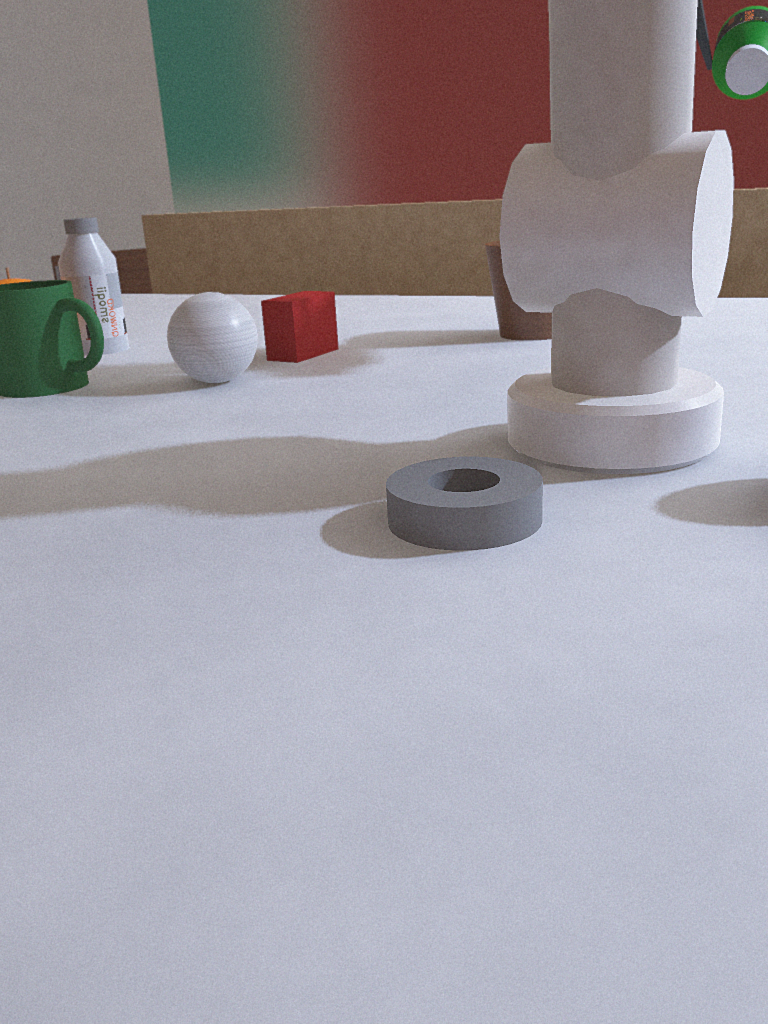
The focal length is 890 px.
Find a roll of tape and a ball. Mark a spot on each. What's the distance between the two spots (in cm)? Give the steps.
Roll of tape: pixel (465, 512), depth ~ 36.2 cm
Ball: pixel (212, 337), depth ~ 66.1 cm
Offset across the image ~ 20.7 cm
Depth offset = 66.1 - 36.2 = 29.9 cm
Total distance = sqrt(offset across the image**2 + depth offset**2) = sqrt(20.7**2 + 29.9**2) = 36.4 cm
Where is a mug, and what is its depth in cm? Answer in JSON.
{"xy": [45, 339], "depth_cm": 68.2}
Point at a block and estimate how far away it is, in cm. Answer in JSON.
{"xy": [300, 326], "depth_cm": 75.9}
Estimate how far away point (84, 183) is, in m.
5.129
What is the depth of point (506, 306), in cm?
79.8
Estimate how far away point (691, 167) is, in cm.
39.8
